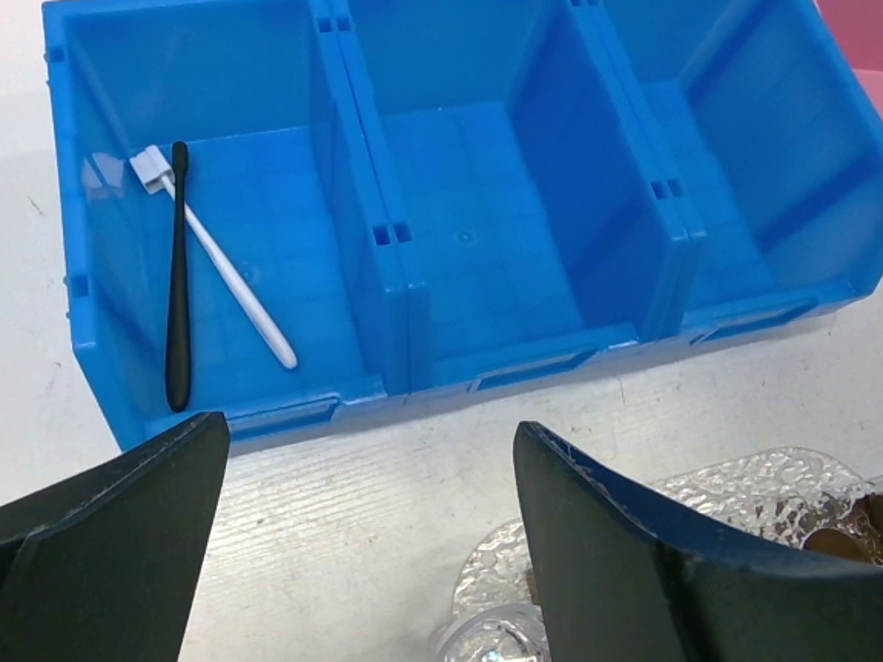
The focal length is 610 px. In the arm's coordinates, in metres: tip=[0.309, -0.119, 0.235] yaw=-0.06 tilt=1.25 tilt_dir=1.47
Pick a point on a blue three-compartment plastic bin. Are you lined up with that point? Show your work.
Blue three-compartment plastic bin: at (472, 186)
Going straight down, the gripper lands at: (342, 524)
Offset right in the image ~ 0.083 m
Offset up in the image ~ 0.236 m
Image right, in the arm's axes = (cos(yaw), sin(yaw)) = (cos(-0.06), sin(-0.06)) = (0.998, -0.060)
Image up, in the arm's axes = (-sin(yaw), cos(yaw)) = (0.060, 0.998)
Move = offset right * image right + offset up * image up = 0.083 * (0.998, -0.060) + 0.236 * (0.060, 0.998) = (0.097, 0.231) m
Goal = tip + move = (0.309, -0.119) + (0.097, 0.231) = (0.406, 0.112) m
Distance to move = sqrt(0.097**2 + 0.231**2) = 0.251 m
Lined up (within 0.02 m)? 0.251 >= 0.02, so no
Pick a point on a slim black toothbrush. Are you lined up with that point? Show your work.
Slim black toothbrush: at (178, 317)
Going straight down, the gripper lands at: (342, 524)
Offset right in the image ~ -0.107 m
Offset up in the image ~ 0.121 m
Image right, in the arm's axes = (cos(yaw), sin(yaw)) = (cos(-0.06), sin(-0.06)) = (0.998, -0.060)
Image up, in the arm's axes = (-sin(yaw), cos(yaw)) = (0.060, 0.998)
Move = offset right * image right + offset up * image up = -0.107 * (0.998, -0.060) + 0.121 * (0.060, 0.998) = (-0.100, 0.127) m
Goal = tip + move = (0.309, -0.119) + (-0.100, 0.127) = (0.209, 0.008) m
Distance to move = sqrt((-0.100)**2 + 0.127**2) = 0.162 m
Lined up (within 0.02 m)? 0.162 >= 0.02, so no
